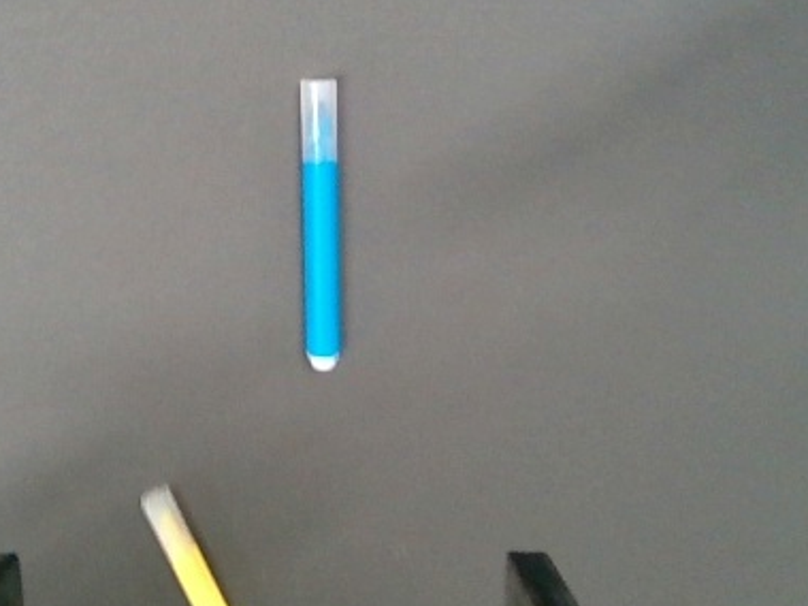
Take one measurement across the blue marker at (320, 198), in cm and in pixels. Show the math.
True span: about 13.6 cm
Edge pixels: (318, 79), (324, 369)
Span in pixels = sqrt((324 - 318)^2 + (369 - 79)^2) = 290 px
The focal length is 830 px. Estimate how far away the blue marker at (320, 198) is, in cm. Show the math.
Depth = focal length * true span / span in pixels = 830 * 13.6 / 290 = 38.9 cm
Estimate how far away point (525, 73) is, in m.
0.362
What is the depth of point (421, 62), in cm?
35.8
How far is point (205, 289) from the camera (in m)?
0.386
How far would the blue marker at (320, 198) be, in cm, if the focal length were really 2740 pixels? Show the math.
Depth = focal length * true span / span in pixels = 2740 * 13.6 / 290 = 128.5 cm
